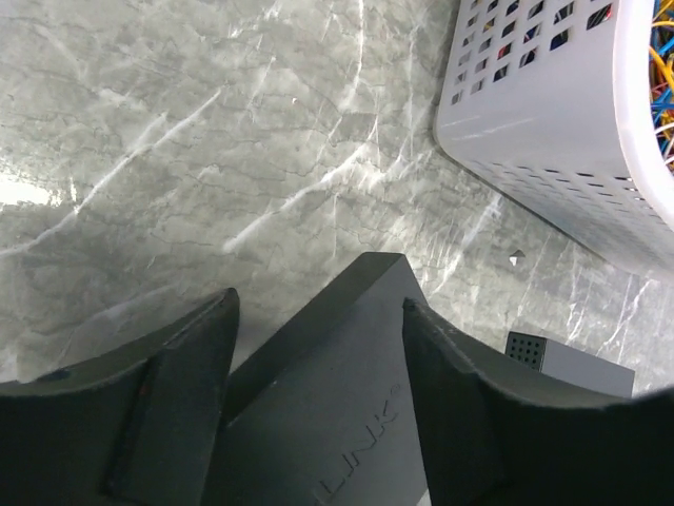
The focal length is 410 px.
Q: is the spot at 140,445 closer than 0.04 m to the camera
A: nope
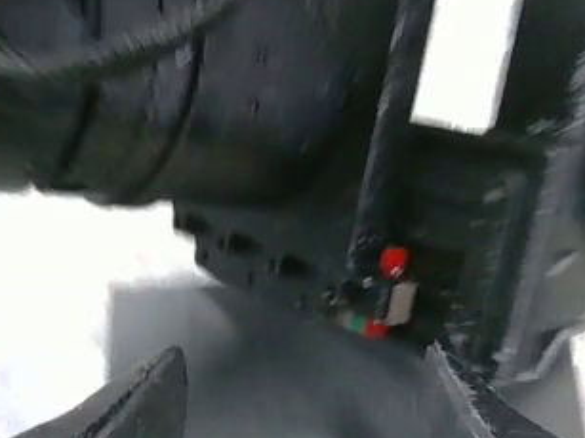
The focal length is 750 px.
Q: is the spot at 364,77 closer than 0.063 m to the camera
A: nope
